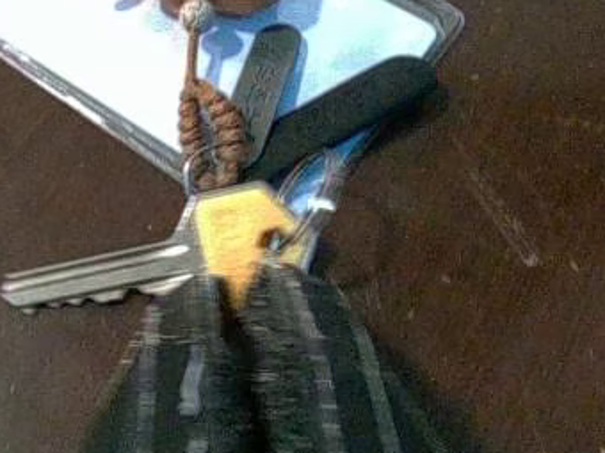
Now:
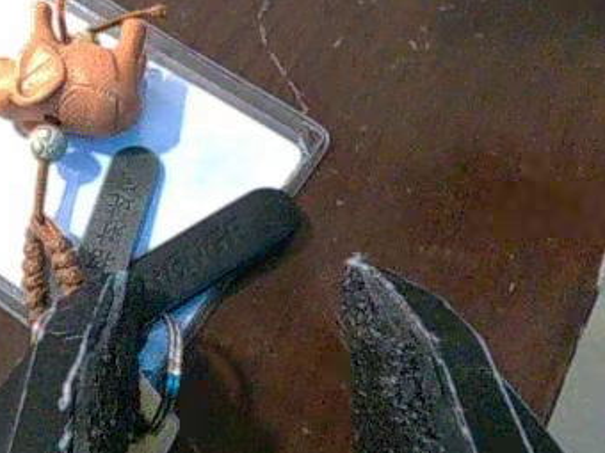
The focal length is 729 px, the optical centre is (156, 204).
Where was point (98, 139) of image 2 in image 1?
[242, 16]
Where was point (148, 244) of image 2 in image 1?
[292, 104]
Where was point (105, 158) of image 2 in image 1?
[248, 36]
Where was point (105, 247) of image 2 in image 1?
[252, 106]
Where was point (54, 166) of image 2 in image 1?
[201, 39]
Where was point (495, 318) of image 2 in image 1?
out of view
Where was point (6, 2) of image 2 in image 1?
out of view
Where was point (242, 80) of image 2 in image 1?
out of view
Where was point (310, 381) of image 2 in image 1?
[448, 236]
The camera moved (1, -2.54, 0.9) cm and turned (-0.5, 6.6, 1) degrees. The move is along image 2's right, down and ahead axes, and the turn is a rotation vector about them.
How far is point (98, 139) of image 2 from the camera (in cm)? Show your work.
In image 1: (242, 16)
Lens distortion: small
Corrected for the turn = (242, 16) rotated by (0.5, -6.6, -1) degrees = (154, 10)
Disparity in y = 10 − 139 = -129 px
Pixels from centre = 10 − 204 = -194 px
Depth = (focal length × move down − pixels from centre × move ahead) ÷ disparity = (729 × (-2.54) − (-194) × 0.9) ÷ (-129) = (-1851.66 − (-174.6)) ÷ (-129) = -1677.06 ÷ (-129) = 13.0 cm
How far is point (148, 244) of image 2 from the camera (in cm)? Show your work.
In image 1: (292, 104)
Lens distortion: small
Corrected for the turn = (292, 104) rotated by (0.5, -6.6, -1) degrees = (205, 97)
Disparity in y = 97 − 244 = -147 px
Pixels from centre = 97 − 204 = -107 px
Depth = (focal length × move down − pixels from centre × move ahead) ÷ disparity = (729 × (-2.54) − (-107) × 0.9) ÷ (-147) = (-1851.66 − (-96.3)) ÷ (-147) = -1755.36 ÷ (-147) = 11.9 cm
